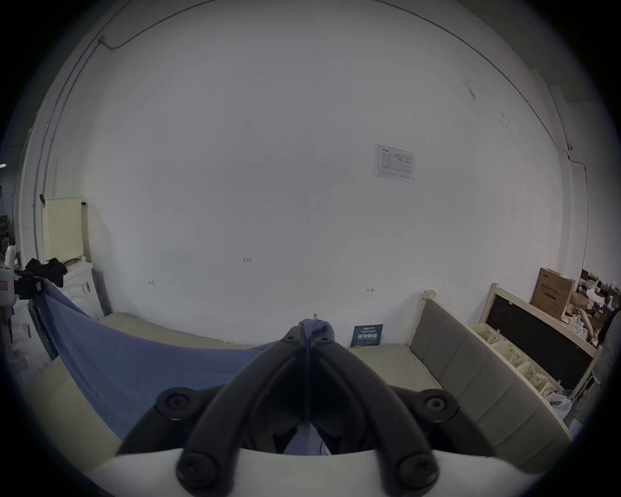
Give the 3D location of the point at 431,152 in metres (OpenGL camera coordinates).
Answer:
(0.642, 0.513, -0.752)

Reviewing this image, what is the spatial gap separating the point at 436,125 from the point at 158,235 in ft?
5.344

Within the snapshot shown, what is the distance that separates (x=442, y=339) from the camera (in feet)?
2.074

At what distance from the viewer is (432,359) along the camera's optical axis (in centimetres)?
64.5

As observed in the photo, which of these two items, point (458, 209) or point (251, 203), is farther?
point (458, 209)

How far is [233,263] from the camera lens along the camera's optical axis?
0.811 metres

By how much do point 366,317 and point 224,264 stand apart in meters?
0.774

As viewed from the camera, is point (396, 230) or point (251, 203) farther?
point (396, 230)

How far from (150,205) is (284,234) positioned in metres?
0.760

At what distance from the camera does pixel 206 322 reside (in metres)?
0.865

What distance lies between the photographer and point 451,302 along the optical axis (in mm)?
957

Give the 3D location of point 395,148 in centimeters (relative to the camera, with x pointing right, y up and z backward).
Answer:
(41.1, 48.4, -74.4)

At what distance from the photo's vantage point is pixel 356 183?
2.536 ft

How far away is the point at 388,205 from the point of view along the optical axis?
80.2 cm

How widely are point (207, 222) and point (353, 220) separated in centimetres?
67.4

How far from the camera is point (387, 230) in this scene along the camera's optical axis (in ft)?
2.712

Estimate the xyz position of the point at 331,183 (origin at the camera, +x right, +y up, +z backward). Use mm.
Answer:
(90, 283, -767)

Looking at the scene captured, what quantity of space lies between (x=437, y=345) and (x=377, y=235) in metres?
0.614

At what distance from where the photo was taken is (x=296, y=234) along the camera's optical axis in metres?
0.804

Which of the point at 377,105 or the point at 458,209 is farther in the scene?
the point at 458,209

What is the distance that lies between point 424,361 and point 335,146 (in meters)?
1.125
